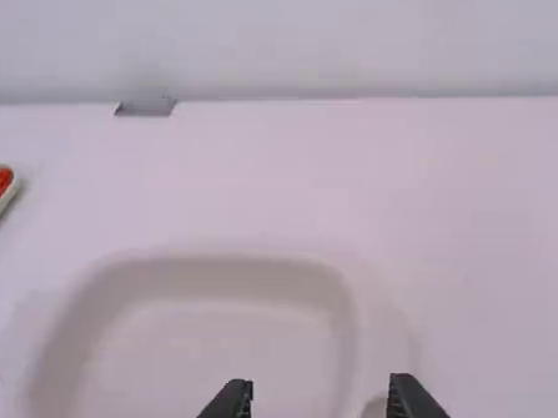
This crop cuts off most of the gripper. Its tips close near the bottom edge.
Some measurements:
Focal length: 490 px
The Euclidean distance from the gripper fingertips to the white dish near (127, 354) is 10.1 inches.
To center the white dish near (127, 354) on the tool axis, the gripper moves 4.9 inches left and 5.5 inches down.
